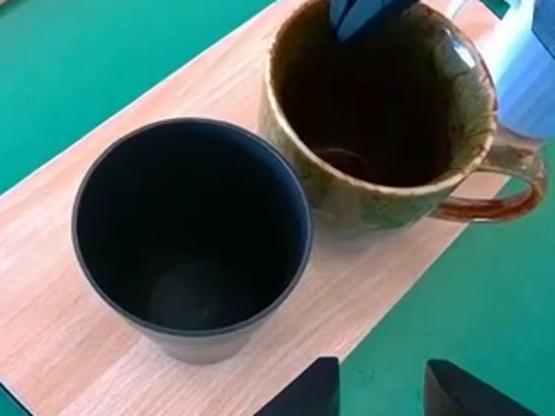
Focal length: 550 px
Is the brown-gold mug less than 37 centimetres from the gripper's fingertips?
Options: No | Yes
Yes

What distance is the black cup from the robot's fingertips?
Options: 17.0 centimetres | 6.1 centimetres | 3.6 centimetres | 10.1 centimetres
17.0 centimetres

